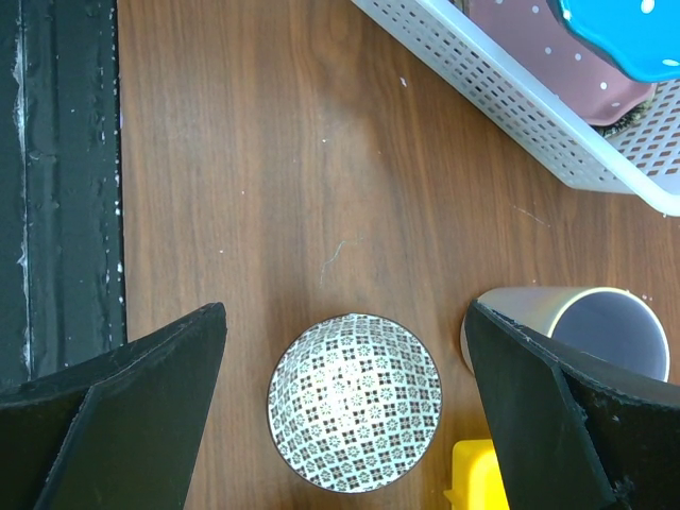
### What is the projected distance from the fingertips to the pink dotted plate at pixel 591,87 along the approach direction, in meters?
0.262 meters.

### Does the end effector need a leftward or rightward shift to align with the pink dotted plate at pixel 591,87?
Right.

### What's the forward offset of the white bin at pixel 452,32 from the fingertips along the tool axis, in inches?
8.4 inches.

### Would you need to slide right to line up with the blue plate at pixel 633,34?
Yes.

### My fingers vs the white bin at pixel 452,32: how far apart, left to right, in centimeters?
Right by 7.0 centimeters.

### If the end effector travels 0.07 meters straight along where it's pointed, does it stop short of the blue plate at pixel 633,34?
Yes.

